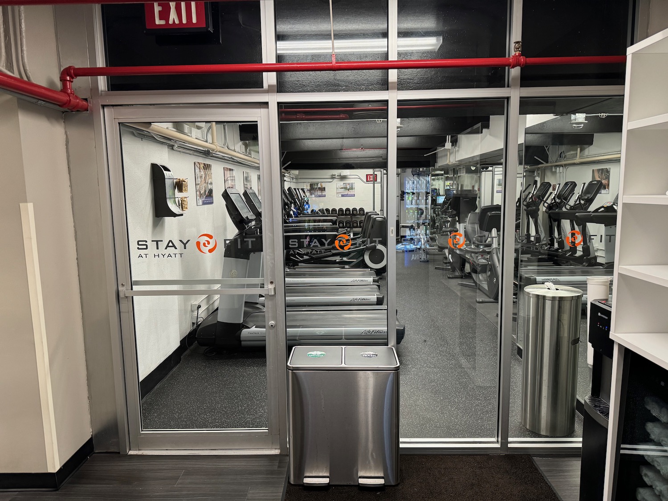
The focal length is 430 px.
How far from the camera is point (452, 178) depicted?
2961mm

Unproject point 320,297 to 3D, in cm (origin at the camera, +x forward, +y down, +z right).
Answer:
(396, 44, -12)

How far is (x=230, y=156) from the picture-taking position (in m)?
2.75

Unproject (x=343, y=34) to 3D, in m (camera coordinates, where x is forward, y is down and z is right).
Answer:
(2.64, -1.34, 0.06)

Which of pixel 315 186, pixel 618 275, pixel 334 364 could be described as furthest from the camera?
pixel 315 186

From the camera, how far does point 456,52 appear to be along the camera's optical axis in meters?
2.65

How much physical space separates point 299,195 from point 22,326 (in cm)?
180

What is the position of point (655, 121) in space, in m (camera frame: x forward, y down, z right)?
(1.56, -0.47, 1.18)

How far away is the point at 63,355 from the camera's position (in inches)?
102

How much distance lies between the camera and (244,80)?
267cm

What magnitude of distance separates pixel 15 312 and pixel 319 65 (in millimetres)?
2209

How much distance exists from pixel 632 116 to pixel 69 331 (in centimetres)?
318

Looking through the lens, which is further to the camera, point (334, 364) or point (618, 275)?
point (334, 364)

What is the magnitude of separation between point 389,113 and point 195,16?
4.27ft

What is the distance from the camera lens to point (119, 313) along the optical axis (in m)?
2.81

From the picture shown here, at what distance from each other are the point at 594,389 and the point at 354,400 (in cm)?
127

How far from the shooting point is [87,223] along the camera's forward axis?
8.92ft

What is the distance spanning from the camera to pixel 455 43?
104 inches

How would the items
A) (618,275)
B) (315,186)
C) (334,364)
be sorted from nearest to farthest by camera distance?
(618,275) < (334,364) < (315,186)

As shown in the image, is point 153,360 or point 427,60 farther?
point 153,360

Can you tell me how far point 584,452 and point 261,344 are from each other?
2310 mm

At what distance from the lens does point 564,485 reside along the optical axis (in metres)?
2.50

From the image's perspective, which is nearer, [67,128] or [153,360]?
[67,128]
